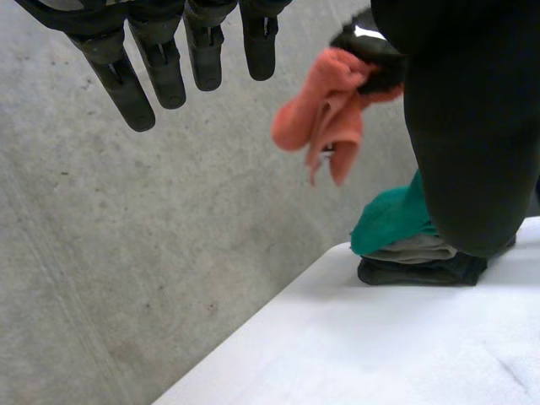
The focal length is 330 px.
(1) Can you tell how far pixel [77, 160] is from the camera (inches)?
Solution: It's about 22.5 inches away.
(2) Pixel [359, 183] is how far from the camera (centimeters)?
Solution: 113.7 centimeters from the camera.
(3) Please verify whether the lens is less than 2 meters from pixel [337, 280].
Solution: yes
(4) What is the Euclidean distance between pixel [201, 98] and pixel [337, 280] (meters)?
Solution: approx 0.520 meters
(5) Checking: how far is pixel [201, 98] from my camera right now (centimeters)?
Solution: I'd estimate 76.8 centimeters.
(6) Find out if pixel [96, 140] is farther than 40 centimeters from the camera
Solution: yes
